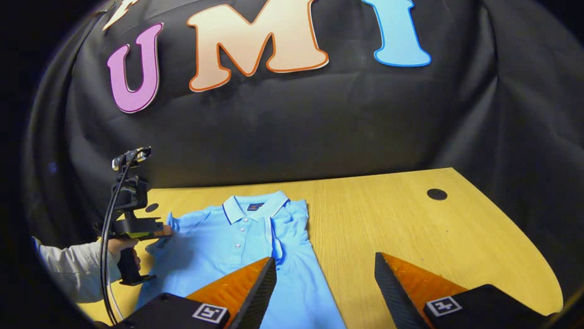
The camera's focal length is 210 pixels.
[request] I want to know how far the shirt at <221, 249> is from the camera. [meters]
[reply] Approx. 0.365 m.
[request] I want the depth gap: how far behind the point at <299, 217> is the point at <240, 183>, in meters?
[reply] Approx. 0.203 m.
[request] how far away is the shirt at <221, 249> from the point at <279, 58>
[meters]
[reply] Approx. 0.500 m.
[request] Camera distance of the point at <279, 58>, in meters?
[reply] Approx. 0.430 m.
